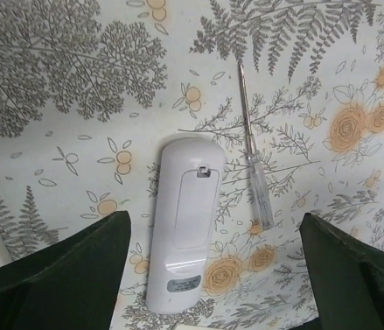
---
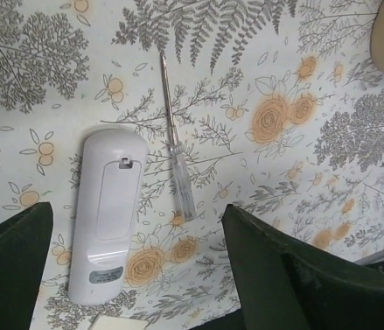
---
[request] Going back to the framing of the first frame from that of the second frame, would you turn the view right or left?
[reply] left
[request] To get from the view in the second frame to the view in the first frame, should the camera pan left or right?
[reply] left
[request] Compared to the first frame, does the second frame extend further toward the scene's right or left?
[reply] right
